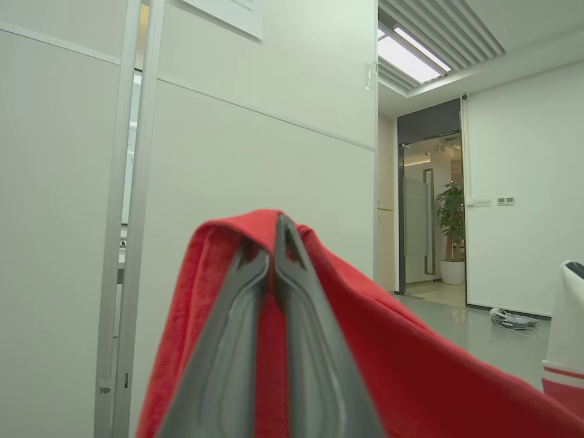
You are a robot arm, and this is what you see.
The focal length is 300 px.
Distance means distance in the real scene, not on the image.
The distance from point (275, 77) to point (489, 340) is 3546 millimeters.
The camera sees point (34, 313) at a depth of 557 millimeters.
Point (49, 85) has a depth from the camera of 578 millimeters.
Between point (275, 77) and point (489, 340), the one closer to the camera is point (275, 77).
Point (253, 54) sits 944 millimeters from the camera.
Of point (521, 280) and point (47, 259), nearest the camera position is point (47, 259).
